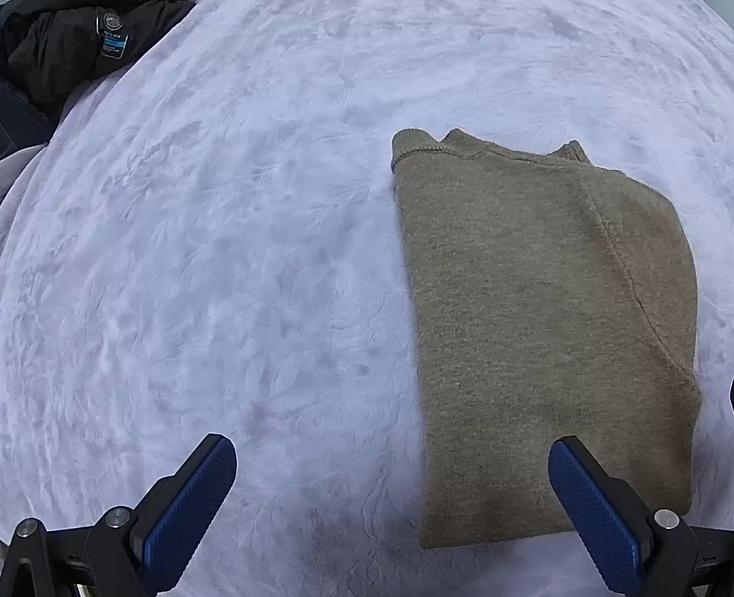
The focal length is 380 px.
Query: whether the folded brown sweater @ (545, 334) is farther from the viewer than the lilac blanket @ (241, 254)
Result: No
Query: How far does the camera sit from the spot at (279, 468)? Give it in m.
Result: Around 0.248 m
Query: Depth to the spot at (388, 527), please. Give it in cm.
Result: Around 22.7 cm
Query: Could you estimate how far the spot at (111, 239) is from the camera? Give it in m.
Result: Around 0.339 m
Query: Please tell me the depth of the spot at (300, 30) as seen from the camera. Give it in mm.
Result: Around 383 mm
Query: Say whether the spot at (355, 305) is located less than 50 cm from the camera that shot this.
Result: Yes
